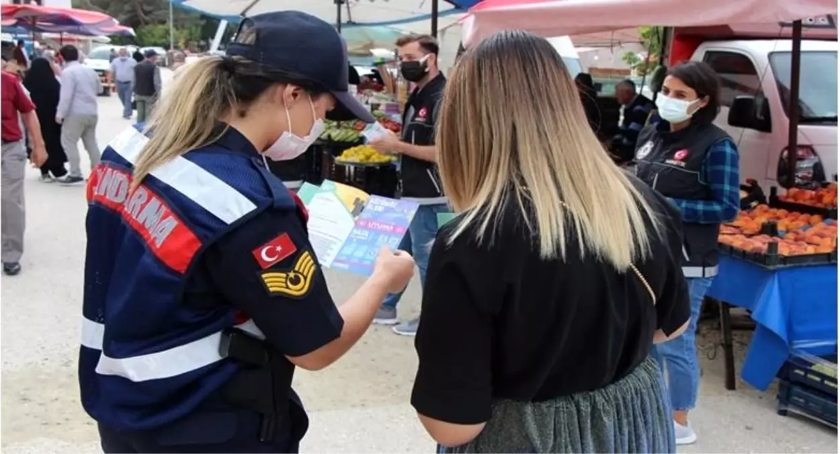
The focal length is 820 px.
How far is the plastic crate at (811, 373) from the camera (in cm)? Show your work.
Edges: (778, 375), (837, 375)
Physical span ≈ 29.3 cm
Span in pixels = 837 - 778 = 59 px
Distance = focal length × physical span / span in pixels = 820 × 29.3 / 59 = 407.2 cm
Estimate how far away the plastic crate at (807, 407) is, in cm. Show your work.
Edges: (777, 396), (837, 411)
Physical span ≈ 31.0 cm
Span in pixels = √((837 - 777)² + (411 - 396)²) = 62 px
Distance = focal length × physical span / span in pixels = 820 × 31.0 / 62 = 410.0 cm
